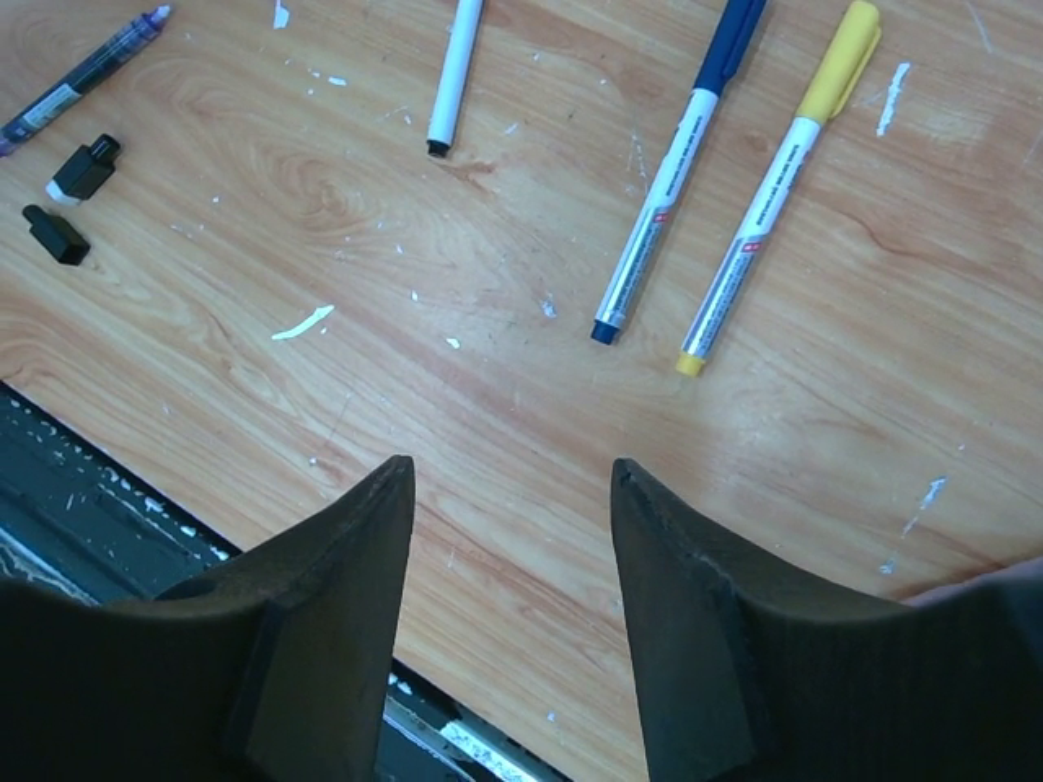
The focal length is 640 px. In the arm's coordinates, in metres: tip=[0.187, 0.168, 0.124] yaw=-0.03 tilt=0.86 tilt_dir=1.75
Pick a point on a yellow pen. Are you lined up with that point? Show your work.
Yellow pen: at (856, 39)
Where the gripper would land if it went straight down: (563, 426)
Gap right in the picture ~ 0.104 m
Gap up in the picture ~ 0.138 m
Picture right, in the arm's axes = (cos(yaw), sin(yaw)) = (cos(-0.03), sin(-0.03)) = (1.000, -0.030)
Picture up, in the arm's axes = (-sin(yaw), cos(yaw)) = (0.030, 1.000)
Move = gap right * picture right + gap up * picture up = 0.104 * (1.000, -0.030) + 0.138 * (0.030, 1.000) = (0.108, 0.135) m
Goal = tip + move = (0.187, 0.168) + (0.108, 0.135) = (0.295, 0.303) m
Distance to move = sqrt(0.108**2 + 0.135**2) = 0.173 m
Lined up (within 0.02 m)? 0.173 >= 0.02, so no
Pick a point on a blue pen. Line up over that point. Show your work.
Blue pen: at (642, 237)
Where the gripper would land if it went straight down: (563, 426)
Gap right in the picture ~ 0.032 m
Gap up in the picture ~ 0.073 m
Picture right, in the arm's axes = (cos(yaw), sin(yaw)) = (cos(-0.03), sin(-0.03)) = (1.000, -0.030)
Picture up, in the arm's axes = (-sin(yaw), cos(yaw)) = (0.030, 1.000)
Move = gap right * picture right + gap up * picture up = 0.032 * (1.000, -0.030) + 0.073 * (0.030, 1.000) = (0.034, 0.072) m
Goal = tip + move = (0.187, 0.168) + (0.034, 0.072) = (0.221, 0.240) m
Distance to move = sqrt(0.034**2 + 0.072**2) = 0.080 m
Lined up to begin with (within 0.02 m)? 0.080 >= 0.02, so no
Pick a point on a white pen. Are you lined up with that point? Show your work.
White pen: at (447, 98)
Where the gripper would land if it went straight down: (563, 426)
Gap right in the picture ~ -0.046 m
Gap up in the picture ~ 0.133 m
Picture right, in the arm's axes = (cos(yaw), sin(yaw)) = (cos(-0.03), sin(-0.03)) = (1.000, -0.030)
Picture up, in the arm's axes = (-sin(yaw), cos(yaw)) = (0.030, 1.000)
Move = gap right * picture right + gap up * picture up = -0.046 * (1.000, -0.030) + 0.133 * (0.030, 1.000) = (-0.042, 0.134) m
Goal = tip + move = (0.187, 0.168) + (-0.042, 0.134) = (0.145, 0.302) m
Distance to move = sqrt((-0.042)**2 + 0.134**2) = 0.140 m
Lined up (within 0.02 m)? 0.140 >= 0.02, so no
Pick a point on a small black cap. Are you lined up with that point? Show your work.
Small black cap: at (52, 228)
Where the gripper would land if it went straight down: (563, 426)
Gap right in the picture ~ -0.246 m
Gap up in the picture ~ 0.090 m
Picture right, in the arm's axes = (cos(yaw), sin(yaw)) = (cos(-0.03), sin(-0.03)) = (1.000, -0.030)
Picture up, in the arm's axes = (-sin(yaw), cos(yaw)) = (0.030, 1.000)
Move = gap right * picture right + gap up * picture up = -0.246 * (1.000, -0.030) + 0.090 * (0.030, 1.000) = (-0.243, 0.097) m
Goal = tip + move = (0.187, 0.168) + (-0.243, 0.097) = (-0.056, 0.265) m
Distance to move = sqrt((-0.243)**2 + 0.097**2) = 0.262 m
Lined up (within 0.02 m)? 0.262 >= 0.02, so no
